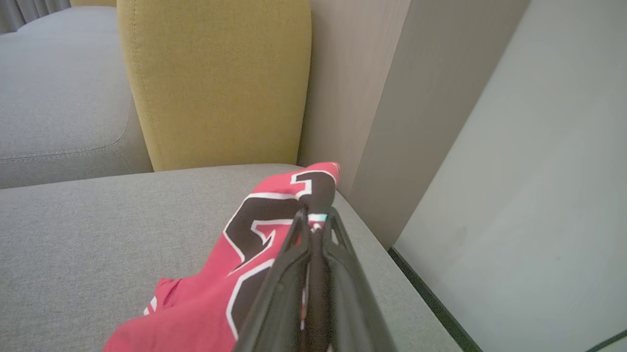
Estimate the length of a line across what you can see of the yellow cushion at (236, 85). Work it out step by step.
Actual span ~ 28.6 cm
Endpoints: (131, 85), (306, 85)
Span in the image = 306 - 131 = 175 px
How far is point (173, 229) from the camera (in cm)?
26.9
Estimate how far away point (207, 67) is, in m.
0.36
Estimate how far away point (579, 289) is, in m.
0.30
